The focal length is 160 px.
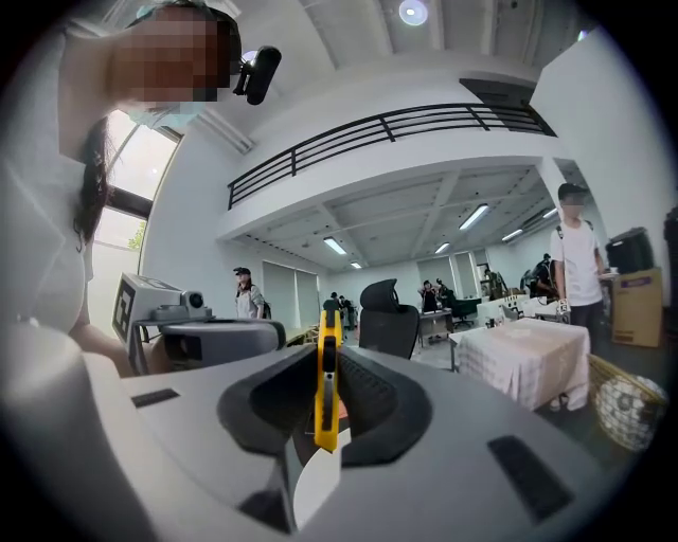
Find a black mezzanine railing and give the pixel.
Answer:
(392, 123)

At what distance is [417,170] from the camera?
1577mm

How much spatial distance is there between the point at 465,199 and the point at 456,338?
2635mm

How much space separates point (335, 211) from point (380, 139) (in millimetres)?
1358

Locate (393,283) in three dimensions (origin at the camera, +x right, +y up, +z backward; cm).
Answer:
(28.9, -6.4, -75.6)

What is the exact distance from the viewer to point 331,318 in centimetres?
11.8

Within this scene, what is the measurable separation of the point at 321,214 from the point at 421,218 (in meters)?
2.218

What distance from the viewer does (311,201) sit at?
200.8cm

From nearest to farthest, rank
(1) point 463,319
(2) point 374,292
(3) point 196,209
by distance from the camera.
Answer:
(2) point 374,292 → (3) point 196,209 → (1) point 463,319

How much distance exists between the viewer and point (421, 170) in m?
1.568

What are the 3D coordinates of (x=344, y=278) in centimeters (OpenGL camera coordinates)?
(31.7, -27.2, -496.9)

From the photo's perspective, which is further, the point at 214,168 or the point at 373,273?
the point at 373,273

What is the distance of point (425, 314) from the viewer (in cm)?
319.1

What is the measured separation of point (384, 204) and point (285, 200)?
168.6cm

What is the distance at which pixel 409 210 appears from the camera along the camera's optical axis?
279.2cm

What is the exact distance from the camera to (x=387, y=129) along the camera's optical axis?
5.926 feet

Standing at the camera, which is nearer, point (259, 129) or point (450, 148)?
point (450, 148)

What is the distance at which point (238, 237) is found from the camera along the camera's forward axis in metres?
2.874
